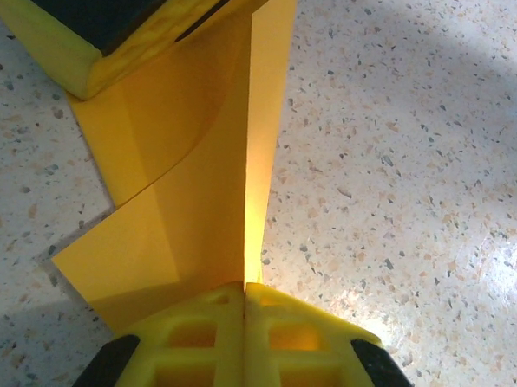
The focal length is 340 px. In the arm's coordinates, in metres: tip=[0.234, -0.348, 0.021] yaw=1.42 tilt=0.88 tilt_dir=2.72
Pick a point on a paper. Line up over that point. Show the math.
Paper: at (180, 135)
Where the gripper would land: (233, 302)
Offset right in the image ≈ -0.020 m
Offset up in the image ≈ 0.051 m
Image right, in the arm's axes = (cos(yaw), sin(yaw)) = (cos(1.42), sin(1.42)) = (0.150, 0.989)
Image up, in the arm's axes = (-sin(yaw), cos(yaw)) = (-0.989, 0.150)
Move = offset right * image right + offset up * image up = -0.020 * (0.150, 0.989) + 0.051 * (-0.989, 0.150) = (-0.053, -0.012) m
New position = tip + move = (0.234, -0.348) + (-0.053, -0.012) = (0.181, -0.360) m
Length of the move = sqrt((-0.053)^2 + (-0.012)^2) = 0.054 m
Lined up to begin with (within 0.02 m)? 0.054 >= 0.02, so no
